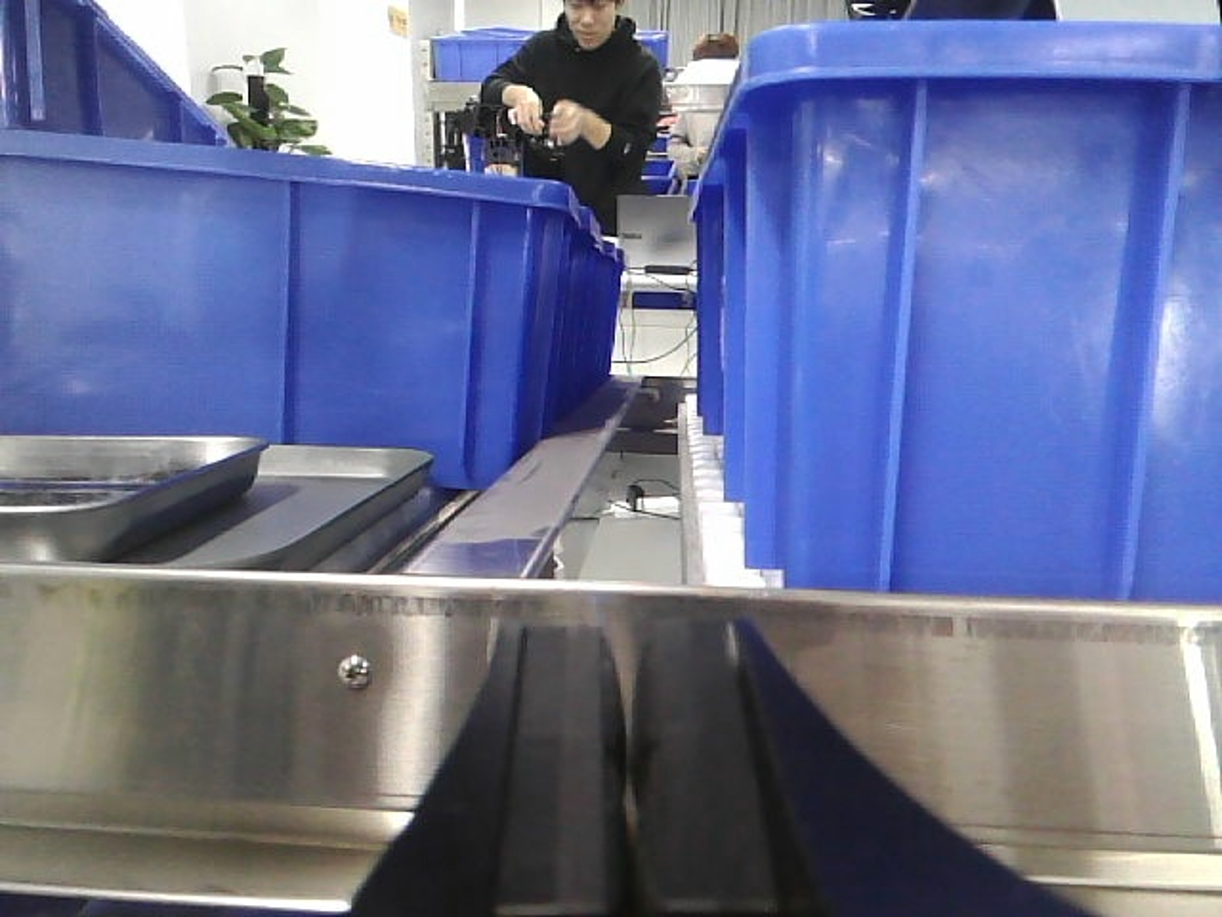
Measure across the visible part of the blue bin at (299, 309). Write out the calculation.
True size ~ 15.6 cm
Edges: (286, 442), (315, 159)
Size in pixels = sqrt((315 - 286)**2 + (442 - 159)**2) = 284 px
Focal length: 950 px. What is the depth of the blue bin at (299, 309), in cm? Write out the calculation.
Depth = focal length * true size / size in pixels = 950 * 15.6 / 284 = 52.2 cm
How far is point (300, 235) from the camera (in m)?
0.520
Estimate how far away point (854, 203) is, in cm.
25.1
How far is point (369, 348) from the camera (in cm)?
53.4
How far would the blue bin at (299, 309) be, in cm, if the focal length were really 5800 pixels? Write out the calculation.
Depth = focal length * true size / size in pixels = 5800 * 15.6 / 284 = 318.6 cm
